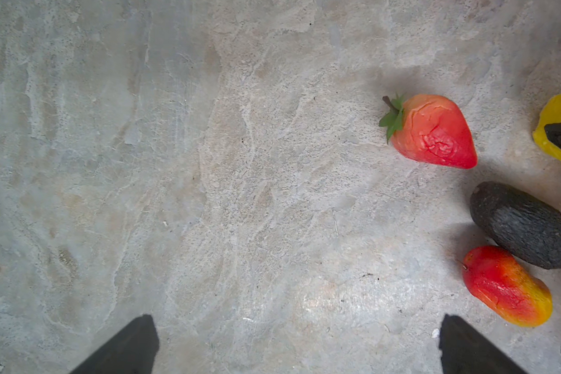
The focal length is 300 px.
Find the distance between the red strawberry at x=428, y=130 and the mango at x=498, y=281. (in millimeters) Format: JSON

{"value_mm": 131}

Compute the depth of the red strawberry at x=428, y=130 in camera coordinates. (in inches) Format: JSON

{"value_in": 8.9}

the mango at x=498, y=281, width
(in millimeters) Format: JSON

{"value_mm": 41}

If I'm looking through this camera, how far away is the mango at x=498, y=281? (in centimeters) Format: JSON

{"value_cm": 24.4}

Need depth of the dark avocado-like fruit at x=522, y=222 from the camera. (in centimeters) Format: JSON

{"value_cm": 24.2}

